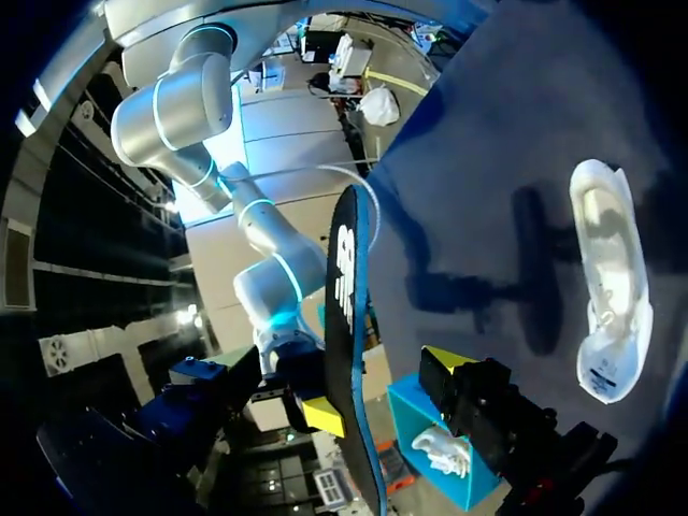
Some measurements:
(1) Camera-to-insole at 346,344 range?
Solution: 4.5 inches
(2) camera to the spot at pixel 412,303 distance pls
Solution: 25.3 inches
(3) How much distance separates the camera from the spot at pixel 445,123?
Solution: 13.5 inches
(4) the depth at the spot at pixel 341,357?
Solution: 4.8 inches
(5) Please report the distance between the lens and the spot at pixel 457,172.
Solution: 14.3 inches
(6) Tell me the distance between the spot at pixel 457,172 and the spot at pixel 294,438.
Solution: 331.3 inches
(7) How far is the insole at 346,344 from the spot at pixel 445,123?
Solution: 17.1 inches
(8) The spot at pixel 366,356 is how far from the camera?
Solution: 65.9 inches
